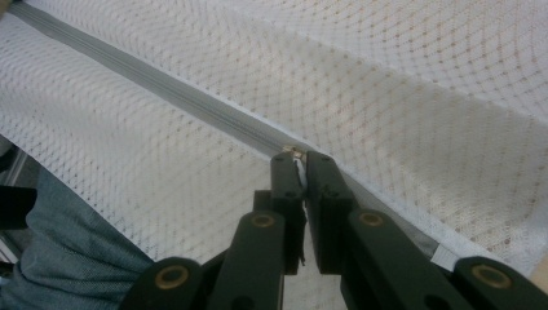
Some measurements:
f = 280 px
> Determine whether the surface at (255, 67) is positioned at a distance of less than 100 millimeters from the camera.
no
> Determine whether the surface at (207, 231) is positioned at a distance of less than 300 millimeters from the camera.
yes
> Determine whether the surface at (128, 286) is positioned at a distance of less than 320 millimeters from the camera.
yes
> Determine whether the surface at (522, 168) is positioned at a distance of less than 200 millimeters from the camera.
yes
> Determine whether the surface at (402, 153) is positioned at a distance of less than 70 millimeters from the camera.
no
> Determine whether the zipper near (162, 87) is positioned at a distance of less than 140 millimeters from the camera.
no
